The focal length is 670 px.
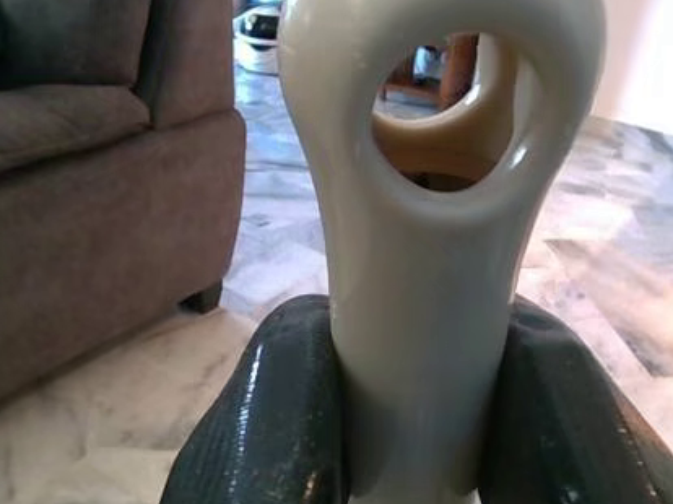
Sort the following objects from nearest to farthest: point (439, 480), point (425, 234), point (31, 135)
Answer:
point (425, 234) → point (439, 480) → point (31, 135)

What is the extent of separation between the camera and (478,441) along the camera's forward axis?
8.2 cm

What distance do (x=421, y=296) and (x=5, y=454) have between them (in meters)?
1.15

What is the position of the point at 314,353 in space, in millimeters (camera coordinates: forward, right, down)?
(75, -2, 12)

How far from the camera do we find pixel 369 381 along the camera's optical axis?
0.07 m

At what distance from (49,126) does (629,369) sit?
113.2 cm

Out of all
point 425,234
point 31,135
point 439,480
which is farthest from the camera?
point 31,135

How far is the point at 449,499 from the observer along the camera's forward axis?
0.09 meters

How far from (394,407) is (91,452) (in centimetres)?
109.7

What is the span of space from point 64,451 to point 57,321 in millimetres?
211

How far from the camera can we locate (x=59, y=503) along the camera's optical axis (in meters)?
0.97

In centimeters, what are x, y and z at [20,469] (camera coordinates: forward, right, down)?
(101.7, -48.6, 33.5)

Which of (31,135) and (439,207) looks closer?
(439,207)

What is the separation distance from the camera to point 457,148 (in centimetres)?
7.1

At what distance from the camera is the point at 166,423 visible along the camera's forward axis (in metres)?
1.12

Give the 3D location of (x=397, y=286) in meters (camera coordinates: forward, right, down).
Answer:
(0.067, 0.006, 0.004)

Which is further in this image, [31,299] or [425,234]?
[31,299]

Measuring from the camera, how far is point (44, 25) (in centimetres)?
96.0

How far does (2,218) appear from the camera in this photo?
0.90 meters

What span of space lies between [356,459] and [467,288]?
2.8 cm

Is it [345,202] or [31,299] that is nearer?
[345,202]

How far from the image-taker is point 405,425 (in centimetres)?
7.6

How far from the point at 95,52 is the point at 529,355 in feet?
3.35
